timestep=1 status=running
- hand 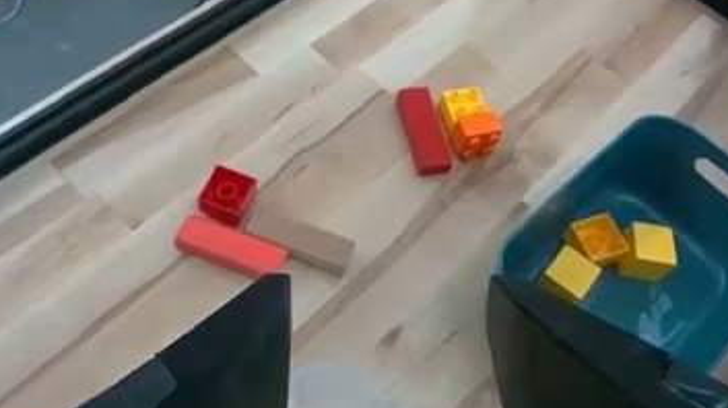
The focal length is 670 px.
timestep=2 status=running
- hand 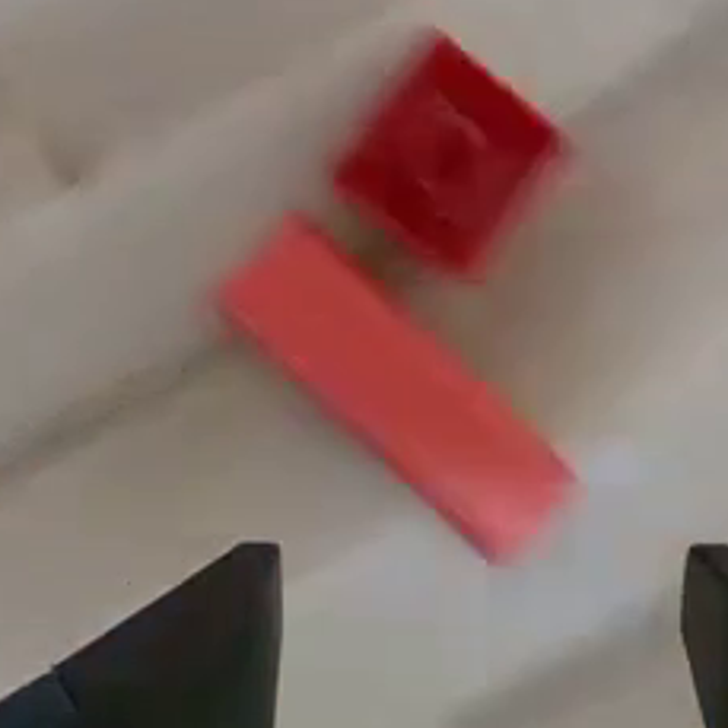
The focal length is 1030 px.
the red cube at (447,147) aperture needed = 3.0 cm
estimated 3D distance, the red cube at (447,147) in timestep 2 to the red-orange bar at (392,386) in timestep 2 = 4.4 cm
